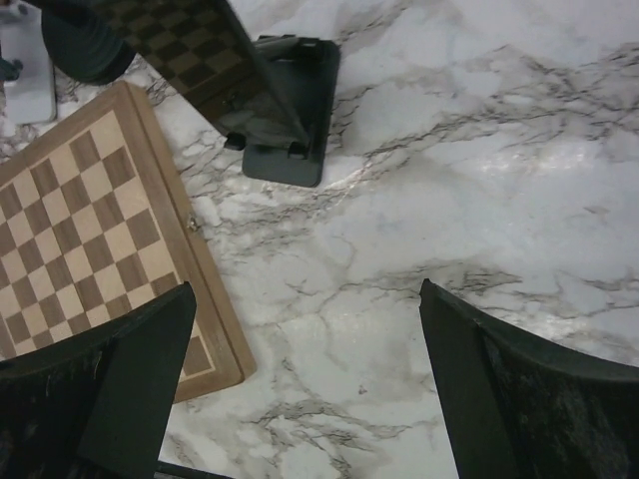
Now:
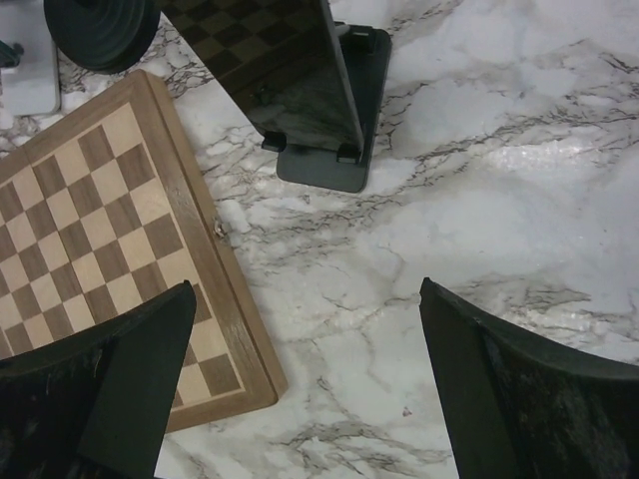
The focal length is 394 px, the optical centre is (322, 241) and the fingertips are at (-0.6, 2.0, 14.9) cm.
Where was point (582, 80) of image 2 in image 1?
[506, 81]
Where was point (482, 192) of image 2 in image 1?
[423, 184]
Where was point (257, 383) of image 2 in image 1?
[225, 363]
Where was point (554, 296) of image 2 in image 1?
[490, 279]
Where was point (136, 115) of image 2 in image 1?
[119, 121]
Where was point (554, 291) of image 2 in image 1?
[489, 274]
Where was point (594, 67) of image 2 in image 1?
[516, 69]
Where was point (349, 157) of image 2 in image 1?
[298, 154]
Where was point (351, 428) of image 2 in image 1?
[313, 406]
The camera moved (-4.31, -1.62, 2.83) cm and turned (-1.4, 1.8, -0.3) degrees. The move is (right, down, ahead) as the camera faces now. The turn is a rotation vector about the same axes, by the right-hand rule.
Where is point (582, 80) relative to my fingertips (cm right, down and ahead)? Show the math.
In image 1: (506, 81)
Lens distortion: small
Without the rotation = (506, 81) rotated by (1.4, -1.8, 0.3) degrees = (494, 73)
Disparity in x = 494 - 582 = -88 px
Pixels from centre = 494 - 322 = 172 px
Depth = (focal length * move right - pixels from centre * move ahead) / disparity = (394 * (-4.31) - 172 * 2.83) / (-88) = (-1698.14 - 486.76) / (-88) = -2184.9 / (-88) = 24.8 cm
Right of the camera: about 16.6 cm
Down from the camera: about -10.4 cm
Offset = (right, down, depth) - fingertips = (16.6, -10.4, 24.8) - (-0.6, 2.0, 14.9) = (17.2, -12.4, 9.9) cm
Between the fingers? no
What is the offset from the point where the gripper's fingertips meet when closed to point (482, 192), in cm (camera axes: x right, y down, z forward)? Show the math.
In image 1: (423, 184)
Lens distortion: small
Without the rotation = (423, 184) rotated by (1.4, -1.8, 0.3) degrees = (411, 175)
Disparity in x = 411 - 482 = -71 px
Pixels from centre = 411 - 322 = 89 px
Depth = (focal length * move right - pixels from centre * move ahead) / disparity = (394 * (-4.31) - 89 * 2.83) / (-71) = (-1698.14 - 251.87) / (-71) = -1950.01 / (-71) = 27.5 cm
Right of the camera: about 11.3 cm
Down from the camera: about -3.5 cm
Offset = (right, down, depth) - fingertips = (11.3, -3.5, 27.5) - (-0.6, 2.0, 14.9) = (11.9, -5.5, 12.6) cm
Between the fingers? no
